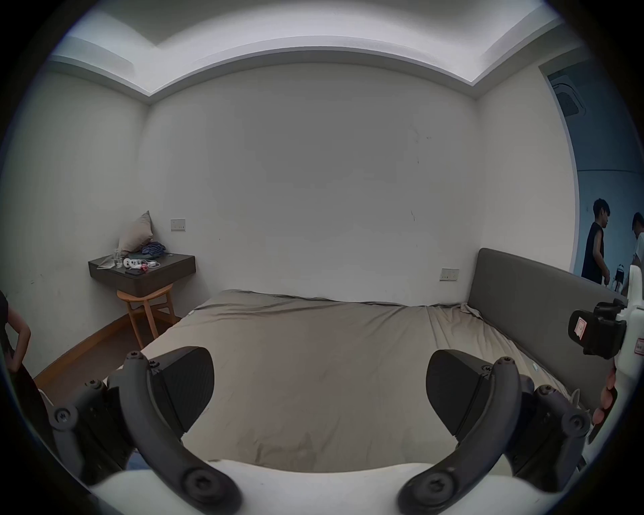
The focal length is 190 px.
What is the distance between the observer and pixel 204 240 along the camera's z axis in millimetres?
1283

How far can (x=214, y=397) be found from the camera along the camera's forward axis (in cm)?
45.2

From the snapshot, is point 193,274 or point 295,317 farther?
point 193,274

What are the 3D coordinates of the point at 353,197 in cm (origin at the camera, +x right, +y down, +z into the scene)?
(20.1, -39.1, 118.7)

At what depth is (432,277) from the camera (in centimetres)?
127.8

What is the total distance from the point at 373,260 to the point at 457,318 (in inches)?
29.48

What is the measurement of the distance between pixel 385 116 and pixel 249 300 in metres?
1.583

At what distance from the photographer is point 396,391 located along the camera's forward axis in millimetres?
553

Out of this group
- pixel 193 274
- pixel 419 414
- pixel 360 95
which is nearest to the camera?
pixel 419 414

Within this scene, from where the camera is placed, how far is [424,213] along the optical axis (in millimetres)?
1183

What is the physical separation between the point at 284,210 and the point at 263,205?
15.0 centimetres

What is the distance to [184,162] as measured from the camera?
1.151 metres

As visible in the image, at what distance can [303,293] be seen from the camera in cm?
134.1

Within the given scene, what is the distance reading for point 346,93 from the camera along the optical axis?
1014mm

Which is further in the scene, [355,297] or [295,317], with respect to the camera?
[355,297]

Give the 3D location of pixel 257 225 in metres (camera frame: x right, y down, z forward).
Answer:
(-0.444, -0.225, 1.248)

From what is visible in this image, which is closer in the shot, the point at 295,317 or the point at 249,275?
the point at 295,317

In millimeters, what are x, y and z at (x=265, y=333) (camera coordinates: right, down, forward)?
(-282, 374, 875)

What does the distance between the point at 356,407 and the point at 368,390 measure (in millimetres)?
93

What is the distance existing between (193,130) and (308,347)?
1.776 metres

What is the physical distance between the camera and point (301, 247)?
126.9 cm

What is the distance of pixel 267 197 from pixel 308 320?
828 mm

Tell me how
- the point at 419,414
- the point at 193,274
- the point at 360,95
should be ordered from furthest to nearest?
the point at 193,274 → the point at 360,95 → the point at 419,414
